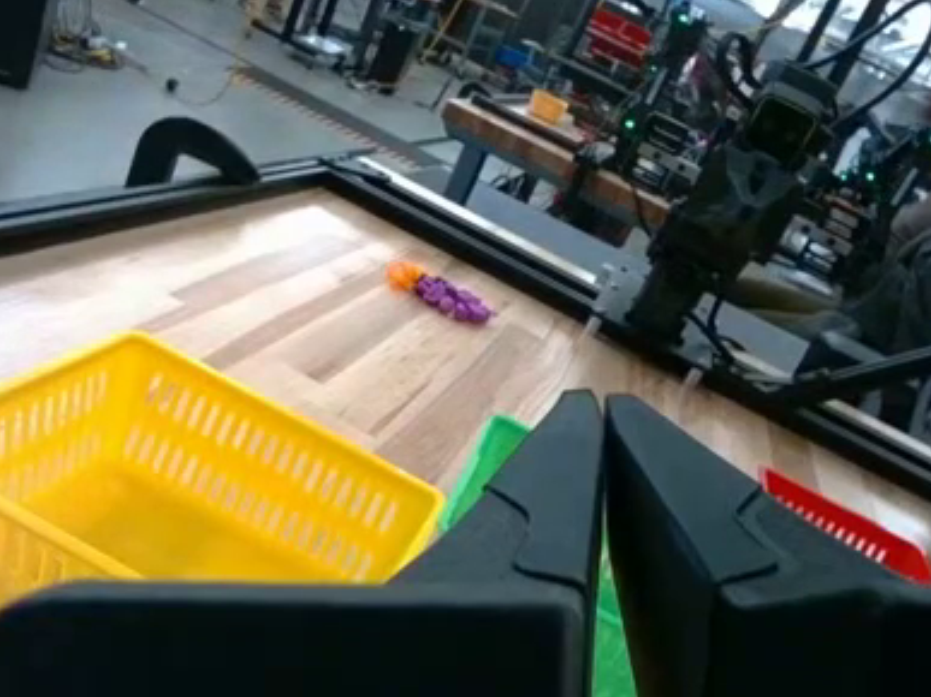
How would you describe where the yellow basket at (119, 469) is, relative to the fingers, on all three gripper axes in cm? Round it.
left by 19 cm; down by 12 cm; forward by 18 cm
